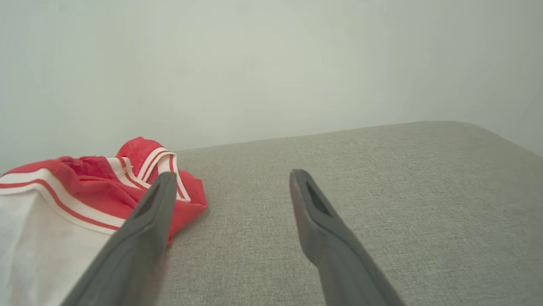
Input: Distance of the spot at column 61, row 42 from the lens, in centimeters?
Output: approximately 52.6 cm
Input: Who's farther from the camera here, the spot at column 50, row 200 or the spot at column 128, row 89?
Output: the spot at column 128, row 89
Input: Could you estimate how far the spot at column 467, row 241 is from the camera, in centimeters?
Output: approximately 23.3 cm
Input: How far back from the lens is the spot at column 471, row 41, in centimeters?
Output: approximately 58.4 cm
